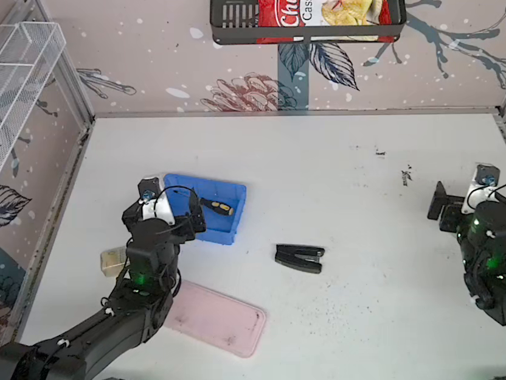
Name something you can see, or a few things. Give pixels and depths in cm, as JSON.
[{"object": "black stapler", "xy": [307, 259], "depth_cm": 93.3}]
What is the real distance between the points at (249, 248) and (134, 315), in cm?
39.3
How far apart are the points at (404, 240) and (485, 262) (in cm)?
37.5
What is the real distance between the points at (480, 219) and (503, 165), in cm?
53.4
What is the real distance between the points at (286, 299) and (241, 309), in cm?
9.3
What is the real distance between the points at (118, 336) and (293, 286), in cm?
43.4
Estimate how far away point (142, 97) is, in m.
1.231
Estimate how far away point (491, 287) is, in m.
0.647
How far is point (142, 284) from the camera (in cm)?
68.2
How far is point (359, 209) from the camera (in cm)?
105.1
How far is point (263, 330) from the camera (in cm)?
84.7
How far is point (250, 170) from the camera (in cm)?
111.1
